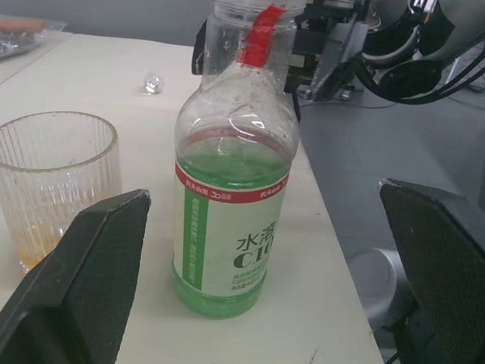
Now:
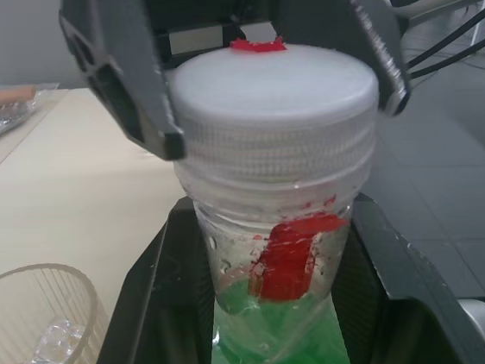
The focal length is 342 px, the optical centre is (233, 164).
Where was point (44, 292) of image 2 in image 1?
[73, 135]
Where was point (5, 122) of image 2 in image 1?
[14, 47]
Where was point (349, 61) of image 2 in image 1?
out of view
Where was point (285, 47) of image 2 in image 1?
out of view
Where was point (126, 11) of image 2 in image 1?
out of view
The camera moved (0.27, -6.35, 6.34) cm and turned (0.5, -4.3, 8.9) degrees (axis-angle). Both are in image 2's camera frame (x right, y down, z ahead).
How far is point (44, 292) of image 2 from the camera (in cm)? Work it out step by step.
Same point in image 1: (73, 135)
Lens distortion: small
With the camera's turn undone = (73, 135) rotated by (-0.5, 4.3, -8.9) degrees = (101, 161)
Disparity in y = 161 − 292 = -131 px
Pixels from centre = 161 − 164 = -3 px
Depth = (focal length × move down − pixels from centre × move ahead) / disparity = (342 × (-6.35) − (-3) × 6.34) / (-131) = (-2171.7 − (-19.02)) / (-131) = -2152.68 / (-131) = 16.4 cm
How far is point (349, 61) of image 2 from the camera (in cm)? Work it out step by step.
Same point in image 1: out of view, so can't triangulate
Estimated depth ≈ 5.8 cm
